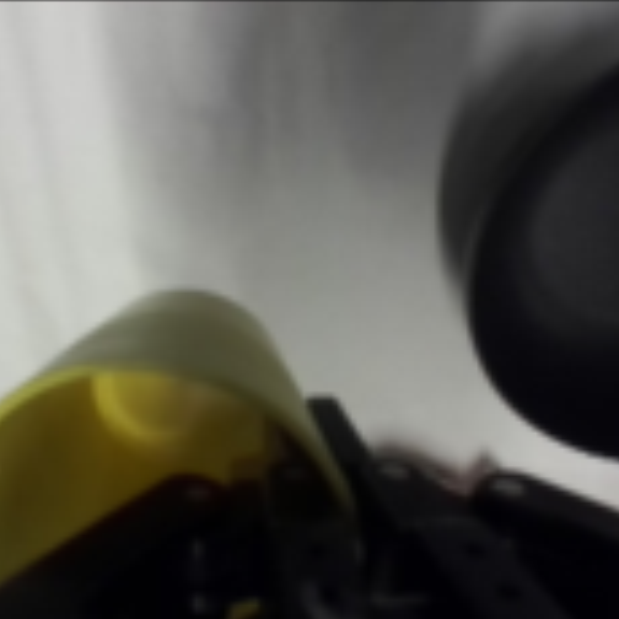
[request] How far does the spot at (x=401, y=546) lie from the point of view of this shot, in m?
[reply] 0.10 m, roughly.
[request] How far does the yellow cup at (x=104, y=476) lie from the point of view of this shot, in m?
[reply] 0.17 m, roughly.
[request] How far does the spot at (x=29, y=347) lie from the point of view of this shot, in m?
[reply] 0.35 m, roughly.
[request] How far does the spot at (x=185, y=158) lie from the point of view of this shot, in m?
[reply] 0.31 m, roughly.
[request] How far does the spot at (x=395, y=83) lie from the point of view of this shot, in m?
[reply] 0.30 m, roughly.
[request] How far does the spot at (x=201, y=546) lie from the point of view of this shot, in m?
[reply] 0.10 m, roughly.
